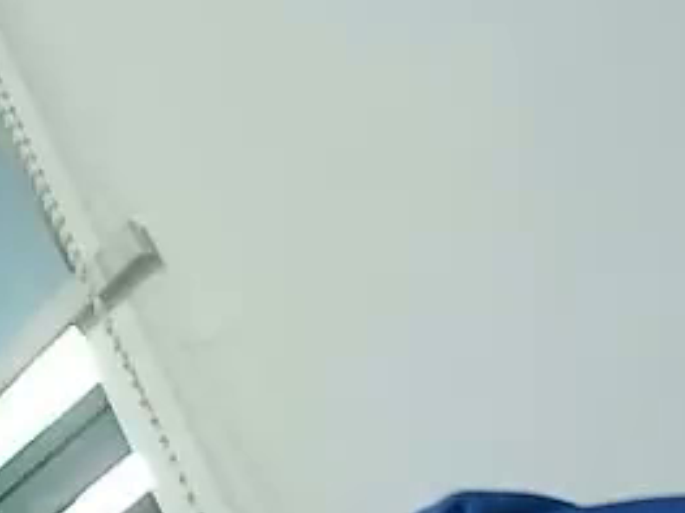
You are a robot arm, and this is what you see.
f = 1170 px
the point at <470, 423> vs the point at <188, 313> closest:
The point at <470, 423>
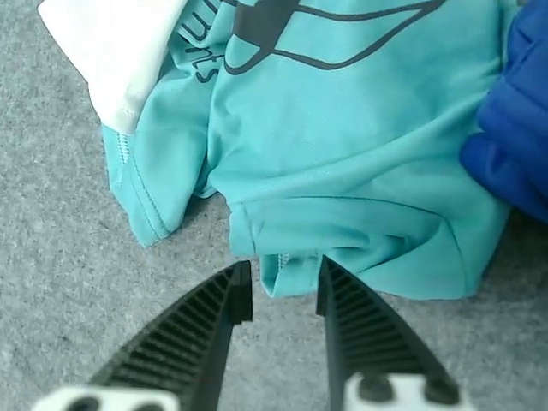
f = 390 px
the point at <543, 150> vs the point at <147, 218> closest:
The point at <543, 150>
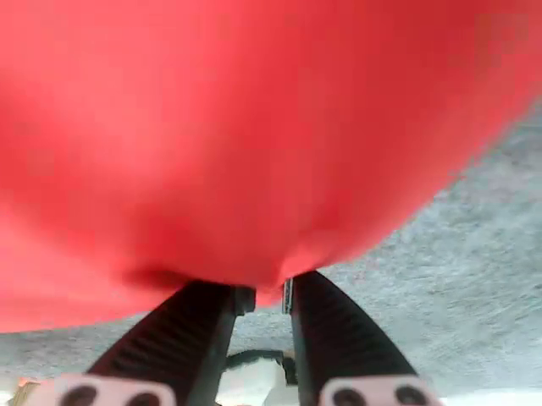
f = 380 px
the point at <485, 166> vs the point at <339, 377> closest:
The point at <339, 377>
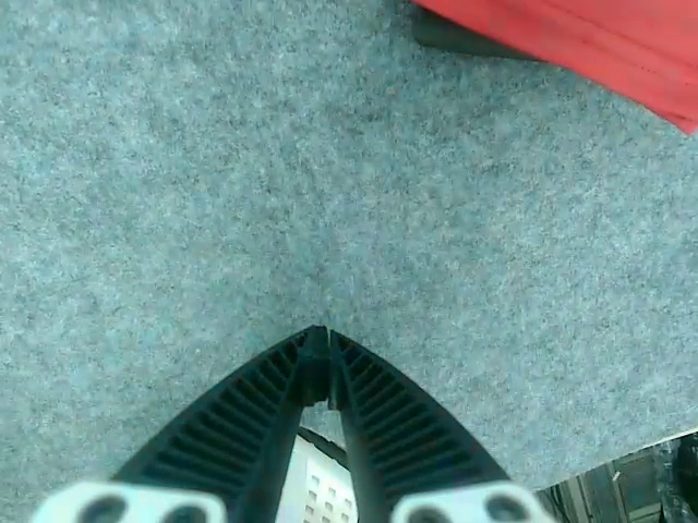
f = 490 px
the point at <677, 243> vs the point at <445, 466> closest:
The point at <445, 466>
